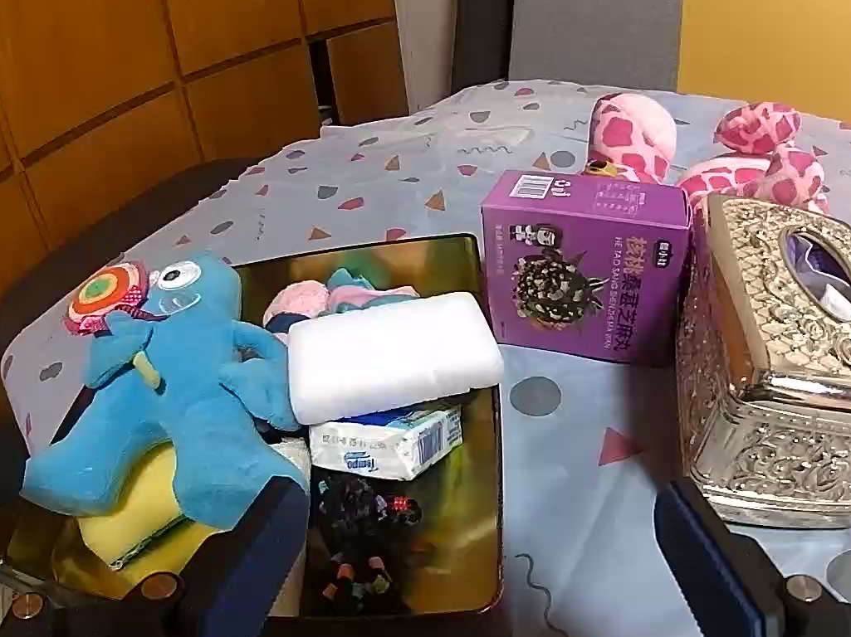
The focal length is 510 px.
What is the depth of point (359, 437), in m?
0.213
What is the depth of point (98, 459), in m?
0.196
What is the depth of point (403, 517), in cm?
22.1
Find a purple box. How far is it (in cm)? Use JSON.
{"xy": [586, 274], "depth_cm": 28.6}
